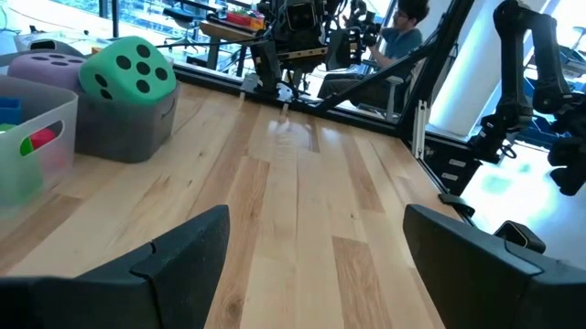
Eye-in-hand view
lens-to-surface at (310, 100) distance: 0.748 m
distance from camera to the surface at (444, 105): 4.132 m
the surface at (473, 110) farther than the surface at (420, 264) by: 3.889 m
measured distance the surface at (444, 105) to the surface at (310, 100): 4.022 m
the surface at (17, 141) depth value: 0.246 m
